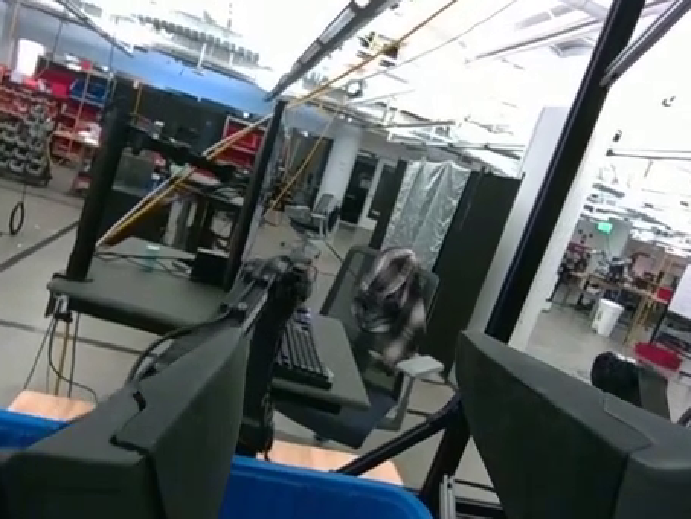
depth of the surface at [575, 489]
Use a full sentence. Relative to the camera, the surface at [575, 489] sits at a depth of 6.9cm.
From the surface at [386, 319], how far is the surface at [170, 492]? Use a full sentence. In the real scene, the surface at [386, 319] and the surface at [170, 492] are separated by 211.3cm, point to point.
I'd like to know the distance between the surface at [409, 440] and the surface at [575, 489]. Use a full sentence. The 3D distance between the surface at [409, 440] and the surface at [575, 489] comes to 81.7cm.
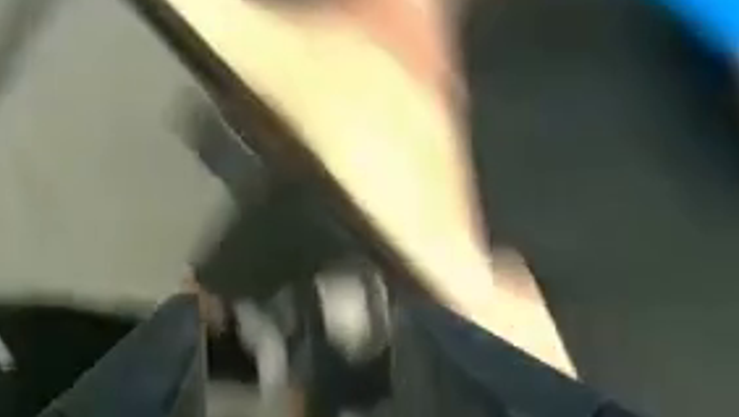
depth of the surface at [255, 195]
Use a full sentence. Relative to the camera, the surface at [255, 195] sits at a depth of 43.1cm.
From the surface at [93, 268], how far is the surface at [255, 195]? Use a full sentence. In the real scene, the surface at [93, 268] and the surface at [255, 195] are separated by 132.4cm, point to point.
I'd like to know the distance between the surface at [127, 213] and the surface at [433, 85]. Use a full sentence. The 3D distance between the surface at [127, 213] and the surface at [433, 85] comes to 128.8cm.
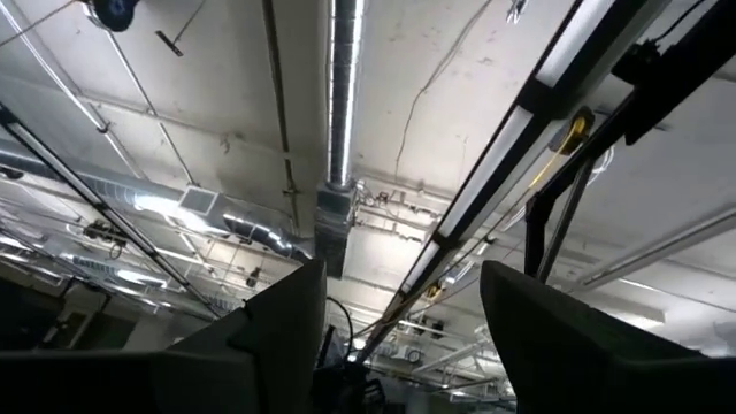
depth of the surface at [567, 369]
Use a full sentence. Relative to the camera, the surface at [567, 369] sits at a depth of 6.7cm.
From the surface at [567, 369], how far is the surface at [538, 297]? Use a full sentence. In the real scene, the surface at [567, 369] and the surface at [538, 297] are separated by 1.6cm, point to point.
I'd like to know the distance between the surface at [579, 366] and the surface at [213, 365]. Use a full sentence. The 3D distance between the surface at [579, 366] and the surface at [213, 365] comes to 5.9cm.
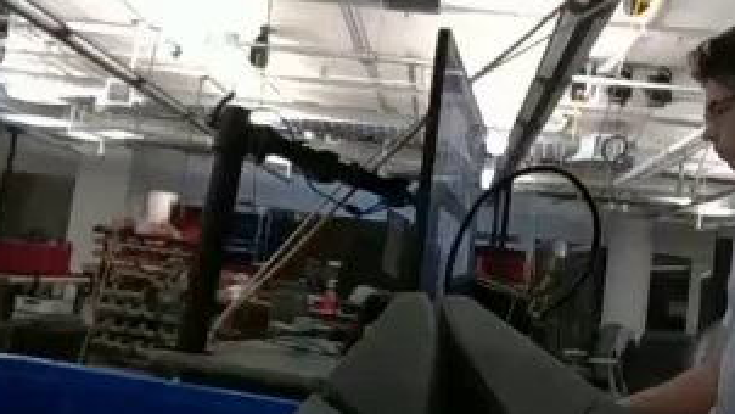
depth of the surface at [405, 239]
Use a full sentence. Relative to the camera, the surface at [405, 239] sits at a depth of 128.4cm.
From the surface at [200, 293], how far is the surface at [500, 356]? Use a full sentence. In the real scene, the surface at [200, 293] and the surface at [500, 356] are separated by 114.7cm, point to point.
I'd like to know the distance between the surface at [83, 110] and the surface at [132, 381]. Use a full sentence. The 3D distance between the surface at [83, 110] and the surface at [132, 381] comes to 488.9cm.
